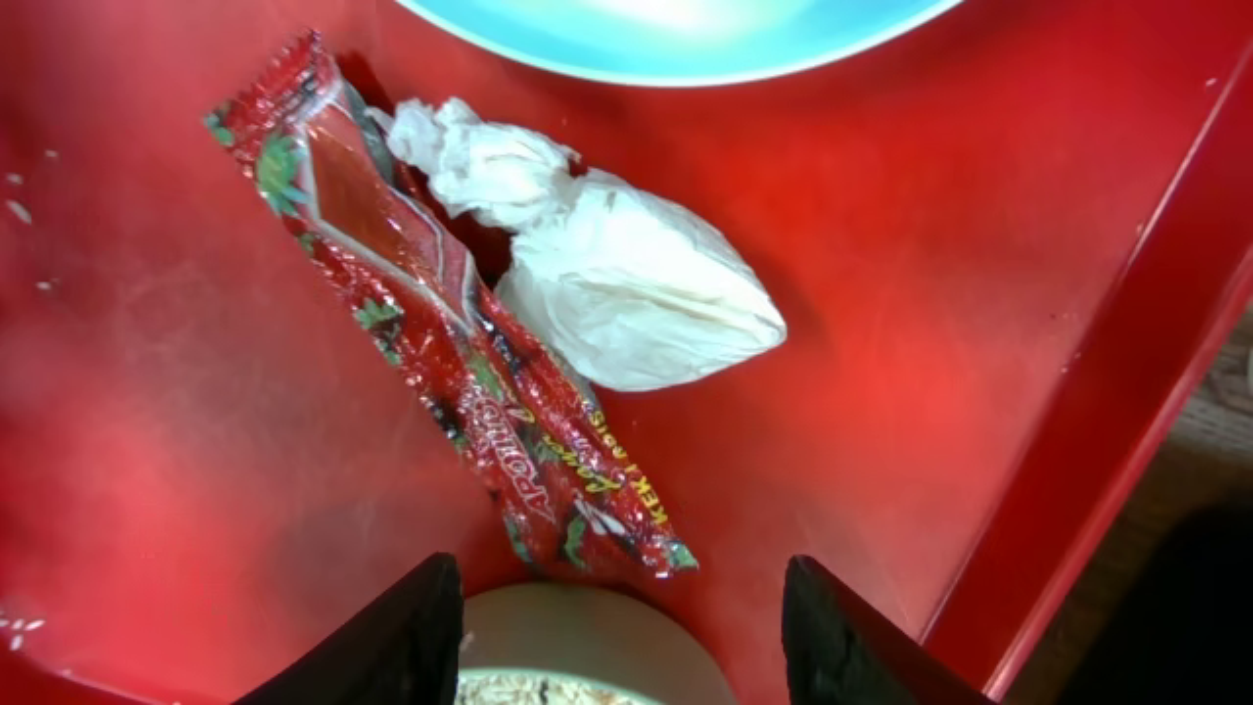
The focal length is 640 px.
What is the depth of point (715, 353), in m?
0.120
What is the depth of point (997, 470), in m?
0.153
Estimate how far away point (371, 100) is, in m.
0.141
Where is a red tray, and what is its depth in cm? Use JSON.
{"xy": [932, 183], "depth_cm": 13.7}
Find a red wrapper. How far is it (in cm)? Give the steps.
Pixel: (572, 492)
Endpoints: (262, 73), (621, 568)
Size in pixels = sqrt((621 - 262)^2 + (568 - 73)^2) = 611 px
Physical size: about 13.9 cm
Depth = focal length * physical size / size in pixels = 640 * 13.9 / 611 = 14.6 cm
